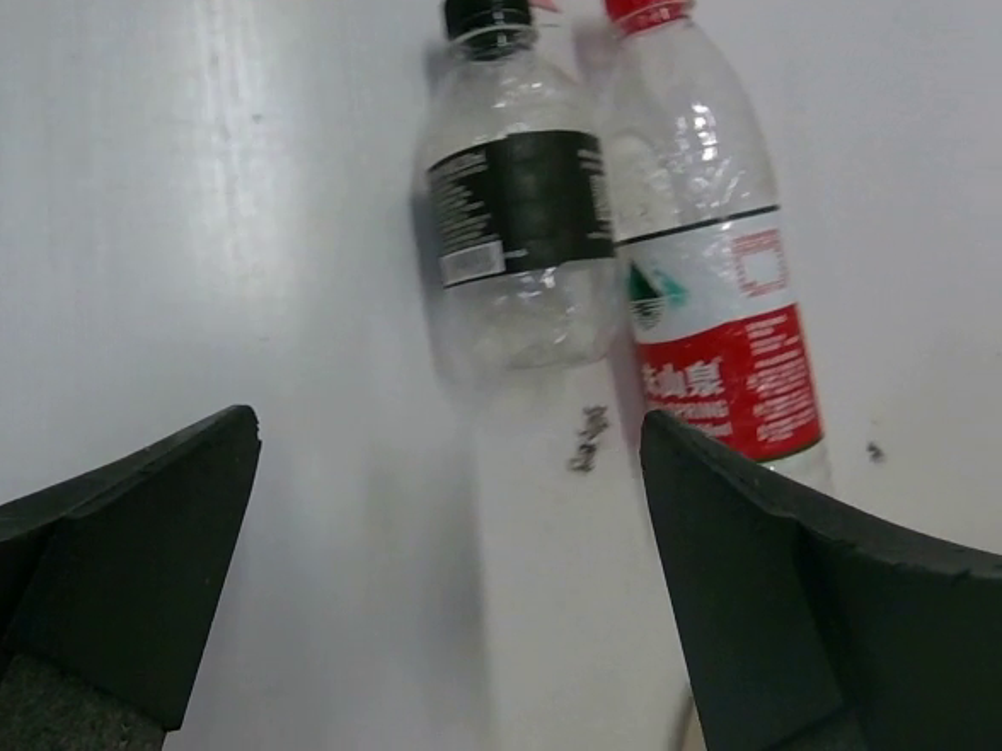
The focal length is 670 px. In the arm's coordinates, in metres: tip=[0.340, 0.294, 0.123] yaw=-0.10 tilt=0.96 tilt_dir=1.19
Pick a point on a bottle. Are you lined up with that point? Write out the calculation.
Bottle: at (512, 147)
Where the gripper would land if lowered straight down: (352, 399)
Gap right in the picture: about 0.038 m
Gap up in the picture: about 0.080 m
Picture right, in the arm's axes = (cos(yaw), sin(yaw)) = (cos(-0.10), sin(-0.10)) = (0.995, -0.100)
Picture up, in the arm's axes = (-sin(yaw), cos(yaw)) = (0.100, 0.995)
Move = gap right * picture right + gap up * picture up = 0.038 * (0.995, -0.100) + 0.080 * (0.100, 0.995) = (0.046, 0.076) m
Goal = tip + move = (0.340, 0.294) + (0.046, 0.076) = (0.386, 0.370) m
Distance to move = sqrt(0.046^2 + 0.076^2) = 0.089 m
Lined up (within 0.02 m)? 0.089 >= 0.02, so no
